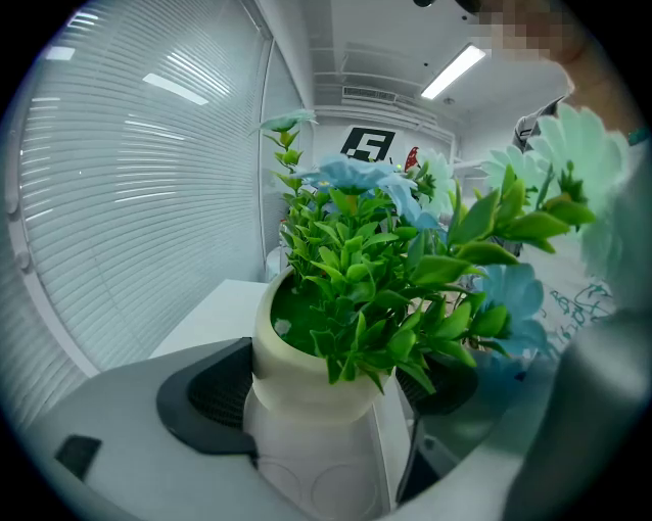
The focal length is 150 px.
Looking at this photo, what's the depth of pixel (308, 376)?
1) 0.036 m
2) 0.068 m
2)

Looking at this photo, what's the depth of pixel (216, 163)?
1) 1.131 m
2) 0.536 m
2)

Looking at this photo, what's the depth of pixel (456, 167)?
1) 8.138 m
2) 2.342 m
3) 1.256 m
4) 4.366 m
2)

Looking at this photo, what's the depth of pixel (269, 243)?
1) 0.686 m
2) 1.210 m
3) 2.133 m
2)

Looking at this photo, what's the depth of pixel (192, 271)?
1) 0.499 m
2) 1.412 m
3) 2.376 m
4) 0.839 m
1)

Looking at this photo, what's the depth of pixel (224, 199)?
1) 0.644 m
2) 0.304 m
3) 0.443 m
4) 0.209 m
1)

